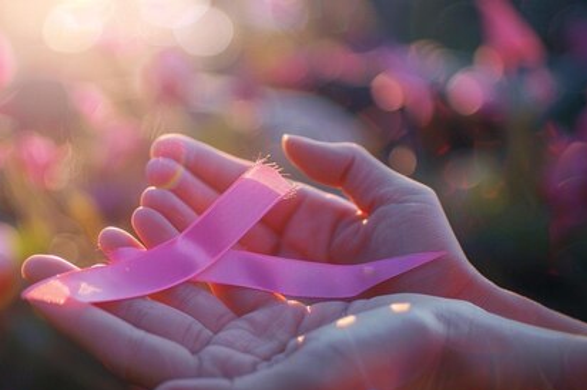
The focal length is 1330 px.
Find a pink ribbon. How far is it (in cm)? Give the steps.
Pixel: (220, 258)
Endpoints: (23, 292), (442, 252)
Apparent size = √((442 − 23)² + (292 − 252)²) = 421 px
Physical size ≈ 16.0 cm
Depth = focal length × physical size / apparent size = 1330 × 16.0 / 421 = 50.5 cm
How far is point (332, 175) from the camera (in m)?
0.529
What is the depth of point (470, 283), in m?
0.507
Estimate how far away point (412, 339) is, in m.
0.425
